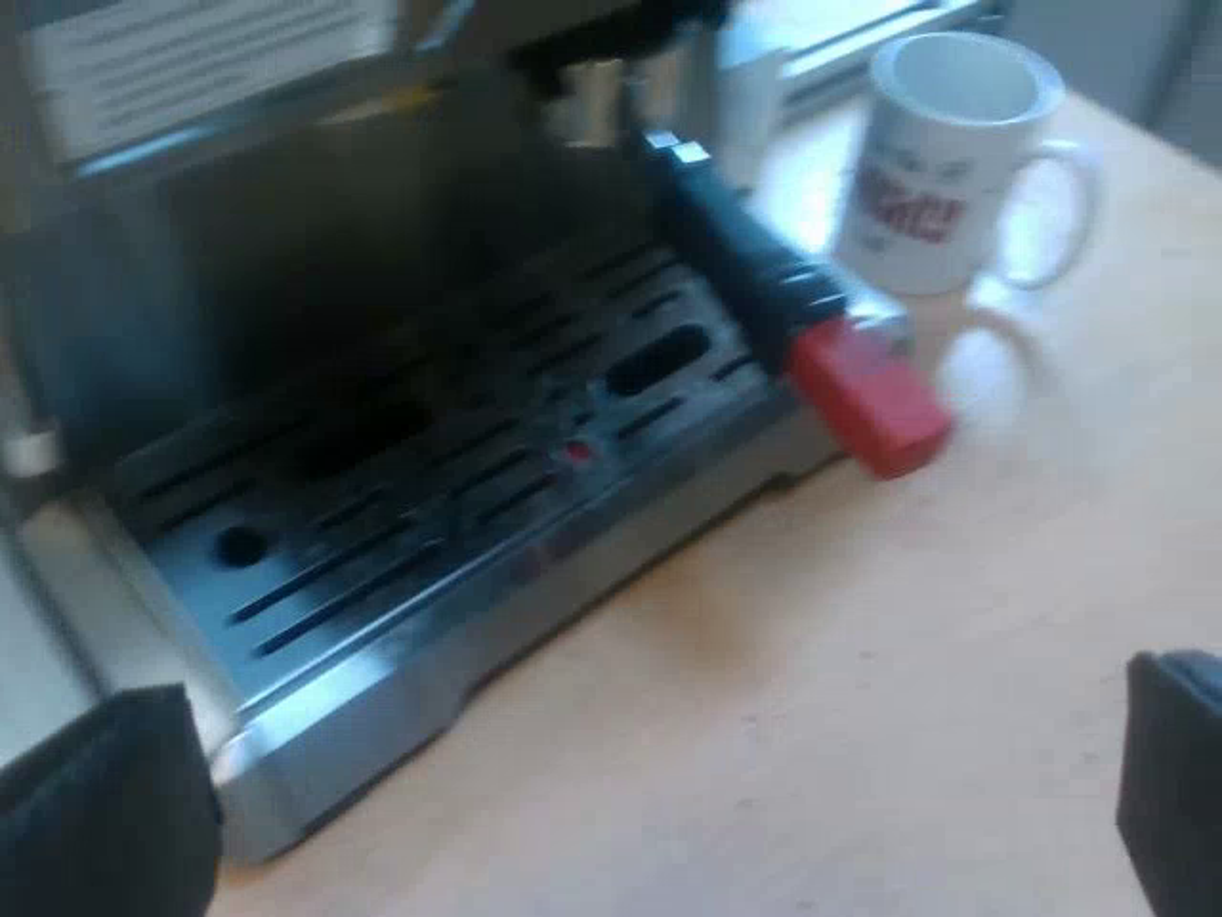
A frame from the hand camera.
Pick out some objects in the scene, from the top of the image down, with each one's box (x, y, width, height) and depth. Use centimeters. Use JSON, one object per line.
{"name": "silver espresso machine", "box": [0, 0, 838, 862], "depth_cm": 43.9}
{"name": "white mug", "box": [834, 32, 266, 262], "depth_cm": 50.3}
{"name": "black portafilter with red handle", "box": [642, 134, 311, 344], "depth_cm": 32.1}

